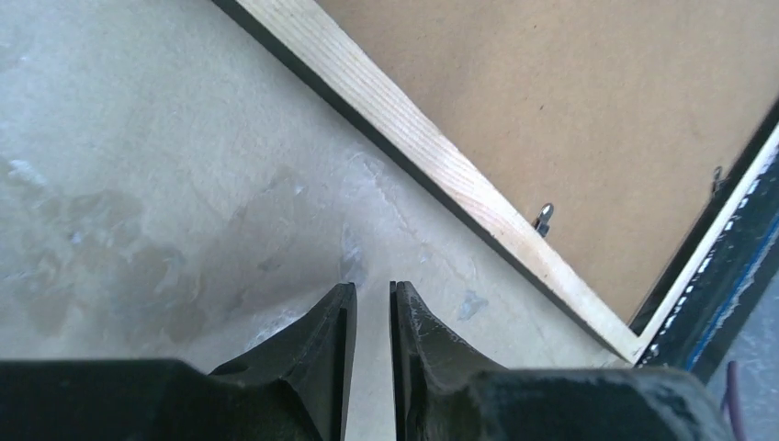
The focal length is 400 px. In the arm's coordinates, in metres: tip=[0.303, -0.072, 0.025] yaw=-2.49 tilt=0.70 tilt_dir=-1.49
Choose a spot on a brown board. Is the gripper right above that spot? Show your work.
Brown board: pixel (599, 96)
Spot straight below the gripper: (361, 277)
Gap right in the picture: about 0.116 m
Gap up in the picture: about 0.073 m
Picture right, in the arm's axes = (cos(yaw), sin(yaw)) = (cos(-2.49), sin(-2.49)) = (-0.795, -0.606)
Picture up, in the arm's axes = (-sin(yaw), cos(yaw)) = (0.606, -0.795)
Move = gap right * picture right + gap up * picture up = 0.116 * (-0.795, -0.606) + 0.073 * (0.606, -0.795) = (-0.048, -0.128) m
Target = tip + move = (0.303, -0.072) + (-0.048, -0.128) = (0.255, -0.200) m
Length of the move = sqrt((-0.048)^2 + (-0.128)^2) = 0.137 m
Lined up (within 0.02 m)? 0.137 >= 0.02, so no
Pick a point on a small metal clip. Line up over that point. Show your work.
Small metal clip: pixel (547, 210)
Spot straight below the gripper: (361, 277)
Gap right in the picture: about 0.092 m
Gap up in the picture: about 0.020 m
Picture right, in the arm's axes = (cos(yaw), sin(yaw)) = (cos(-2.49), sin(-2.49)) = (-0.795, -0.606)
Picture up, in the arm's axes = (-sin(yaw), cos(yaw)) = (0.606, -0.795)
Move = gap right * picture right + gap up * picture up = 0.092 * (-0.795, -0.606) + 0.020 * (0.606, -0.795) = (-0.061, -0.072) m
Target = tip + move = (0.303, -0.072) + (-0.061, -0.072) = (0.242, -0.144) m
Length of the move = sqrt((-0.061)^2 + (-0.072)^2) = 0.094 m
Lined up already (within 0.02 m)? 0.094 >= 0.02, so no
